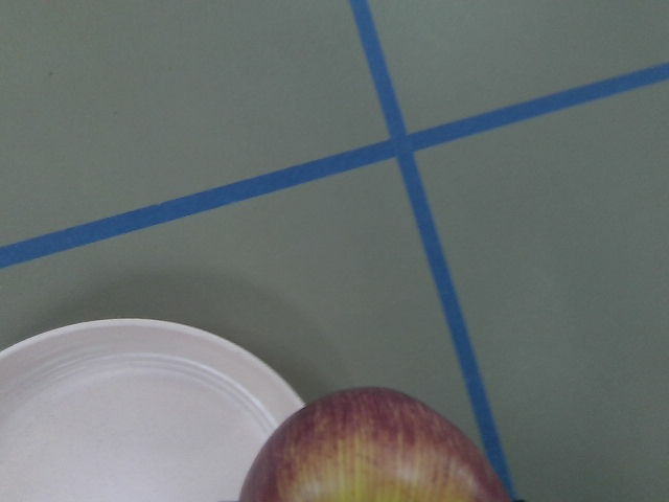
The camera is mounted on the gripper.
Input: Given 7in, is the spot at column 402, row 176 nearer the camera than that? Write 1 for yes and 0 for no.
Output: 0
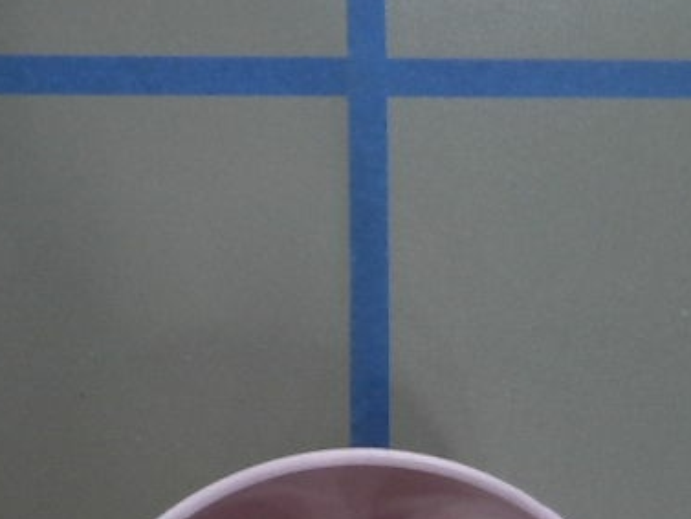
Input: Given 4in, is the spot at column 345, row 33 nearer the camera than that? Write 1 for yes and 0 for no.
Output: 0
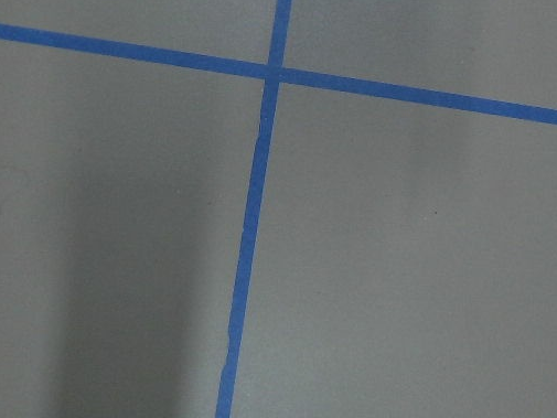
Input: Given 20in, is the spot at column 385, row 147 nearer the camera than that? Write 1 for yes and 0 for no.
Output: 1
